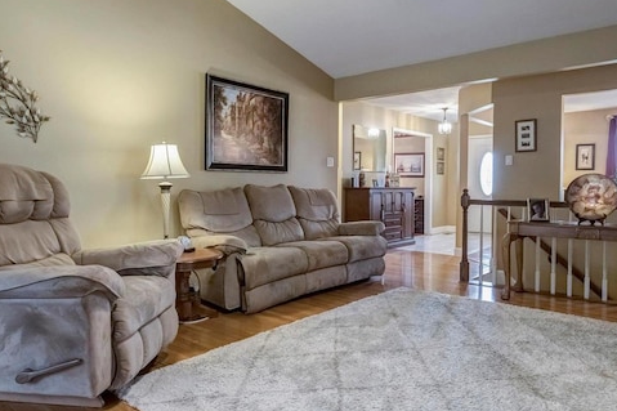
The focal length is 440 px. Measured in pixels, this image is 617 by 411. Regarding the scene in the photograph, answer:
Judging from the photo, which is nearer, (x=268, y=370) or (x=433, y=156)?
(x=268, y=370)

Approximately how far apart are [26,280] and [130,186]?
74.6 inches

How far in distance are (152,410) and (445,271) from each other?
4.02 meters

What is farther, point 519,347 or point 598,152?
point 598,152

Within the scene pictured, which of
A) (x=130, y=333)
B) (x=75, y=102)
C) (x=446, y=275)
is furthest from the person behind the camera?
(x=446, y=275)

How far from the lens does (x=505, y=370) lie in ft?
7.81

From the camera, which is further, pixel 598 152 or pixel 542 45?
pixel 598 152

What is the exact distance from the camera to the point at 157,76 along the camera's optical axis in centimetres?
385

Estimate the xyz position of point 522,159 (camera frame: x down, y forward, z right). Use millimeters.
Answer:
(-524, 5046, 2399)

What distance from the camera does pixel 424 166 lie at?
9184 millimetres

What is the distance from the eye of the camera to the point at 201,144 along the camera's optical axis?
4.24 m

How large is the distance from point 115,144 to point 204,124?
930 millimetres

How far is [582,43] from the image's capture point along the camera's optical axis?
3.97 meters

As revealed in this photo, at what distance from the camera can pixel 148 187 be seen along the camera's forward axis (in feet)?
12.6

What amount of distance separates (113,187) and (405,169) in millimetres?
6981

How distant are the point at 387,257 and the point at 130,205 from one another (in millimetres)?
3718

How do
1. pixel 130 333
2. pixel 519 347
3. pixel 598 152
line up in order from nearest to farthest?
pixel 130 333
pixel 519 347
pixel 598 152

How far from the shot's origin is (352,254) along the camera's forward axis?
4.30 m

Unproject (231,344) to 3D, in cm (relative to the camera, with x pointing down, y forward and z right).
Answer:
(86, 275, -48)

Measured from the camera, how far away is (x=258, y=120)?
475 centimetres

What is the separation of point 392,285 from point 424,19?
2.58 m

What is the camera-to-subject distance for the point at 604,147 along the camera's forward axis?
780 centimetres

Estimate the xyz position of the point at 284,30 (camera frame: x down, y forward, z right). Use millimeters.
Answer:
(-1898, 4765, -267)
